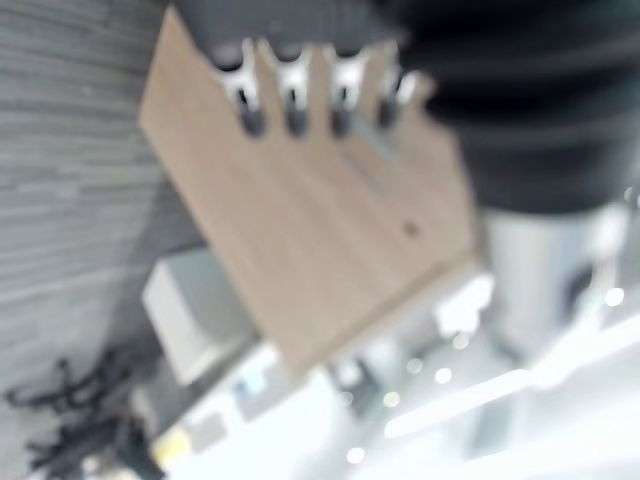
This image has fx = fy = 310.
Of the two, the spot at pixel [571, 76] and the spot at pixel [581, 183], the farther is the spot at pixel [581, 183].
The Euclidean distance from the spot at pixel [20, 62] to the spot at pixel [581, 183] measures 114 centimeters.
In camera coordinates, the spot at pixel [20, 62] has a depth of 75 centimeters.
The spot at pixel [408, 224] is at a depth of 49 centimeters.
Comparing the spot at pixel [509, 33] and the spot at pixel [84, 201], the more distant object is the spot at pixel [84, 201].
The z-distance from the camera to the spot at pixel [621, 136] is 10 centimeters.
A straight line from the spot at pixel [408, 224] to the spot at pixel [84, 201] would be 114 centimeters long.
